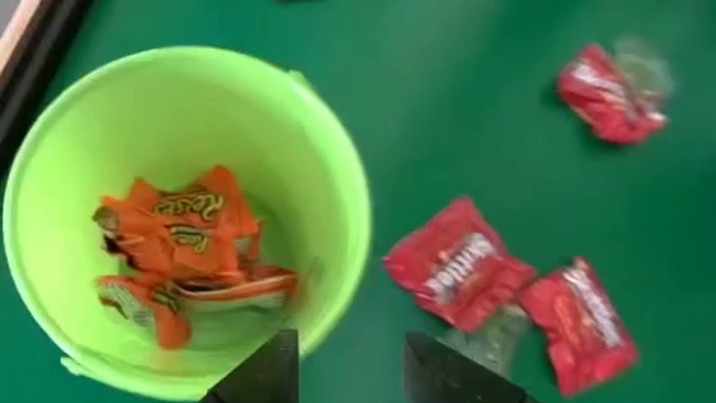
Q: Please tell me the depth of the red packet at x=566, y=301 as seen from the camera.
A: I'd say 13.0 in.
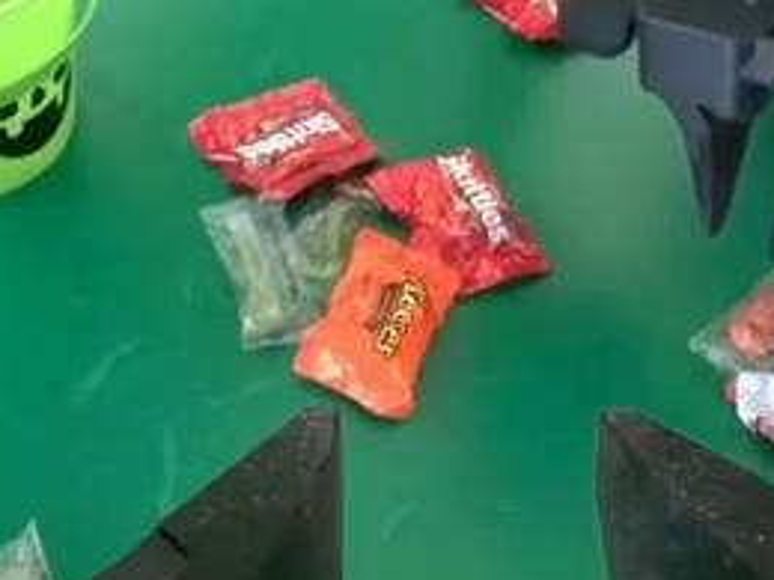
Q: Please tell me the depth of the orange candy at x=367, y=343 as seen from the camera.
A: I'd say 16.3 in.
